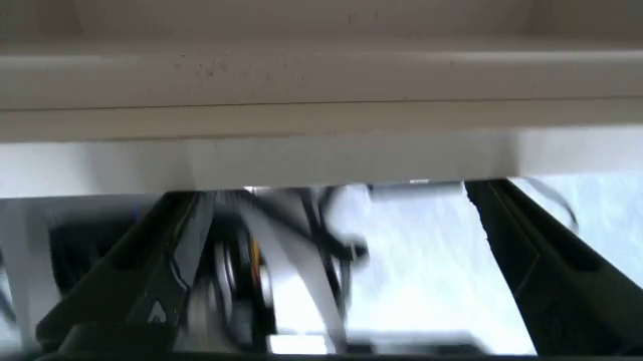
the depth at the point at [257, 198] (inches)? 17.3 inches
How far does the point at [248, 225] lie from the point of view of this shot (inches)? 17.9 inches
Distance, the point at [37, 235] to the point at [316, 304] (inches)? 16.0 inches
Say the depth of the point at [37, 235]. Give it in inches. 17.7 inches
how far is the point at [241, 245] from the point at [248, 225] in real life
Give it in inches. 1.4 inches
For this image, determine the depth of the point at [46, 249]. Give it in inches. 17.9 inches
Between the point at [257, 198] and the point at [46, 249], how far is it (inches)? 12.1 inches
